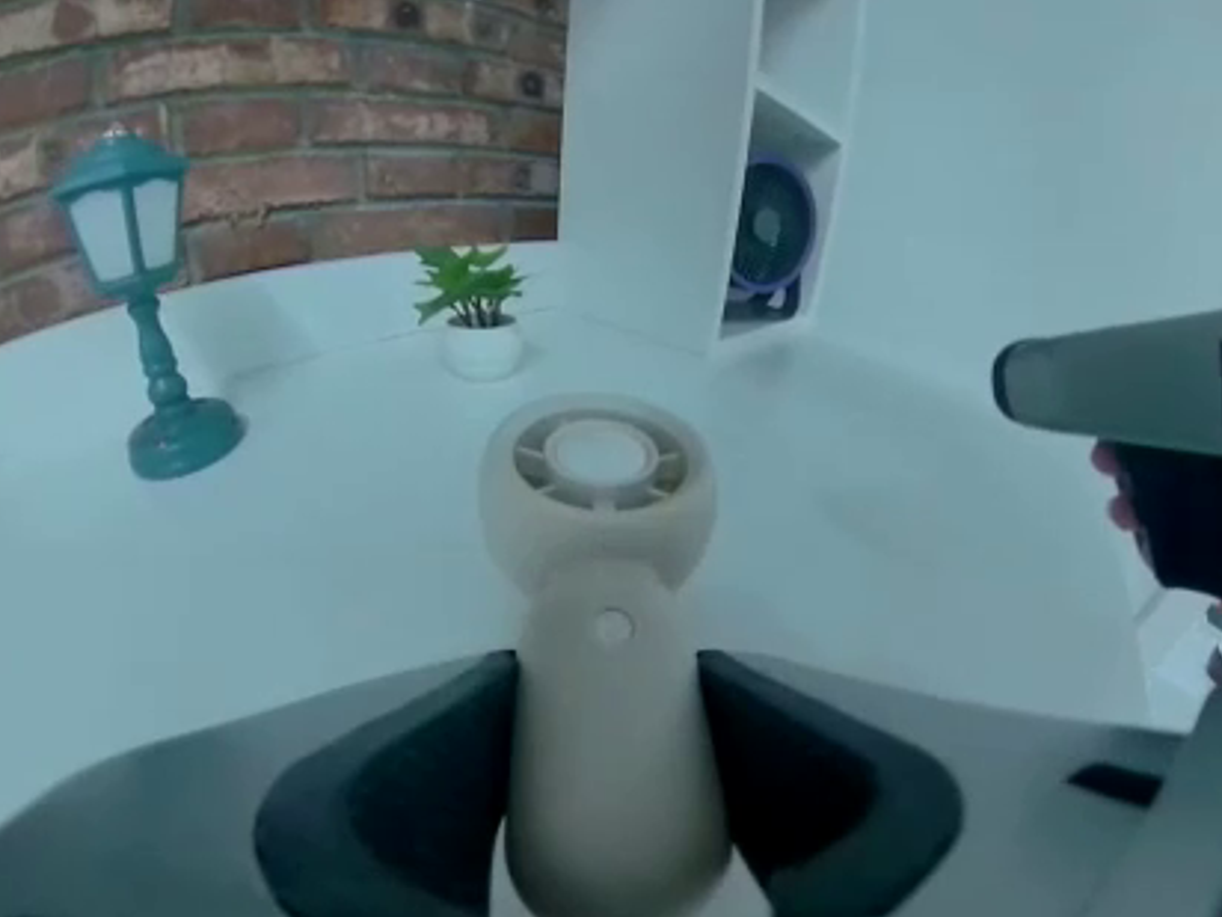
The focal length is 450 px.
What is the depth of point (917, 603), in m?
0.176
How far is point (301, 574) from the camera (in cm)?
16.7
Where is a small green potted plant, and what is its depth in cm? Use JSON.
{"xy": [470, 283], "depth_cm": 31.3}
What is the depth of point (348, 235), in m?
0.428
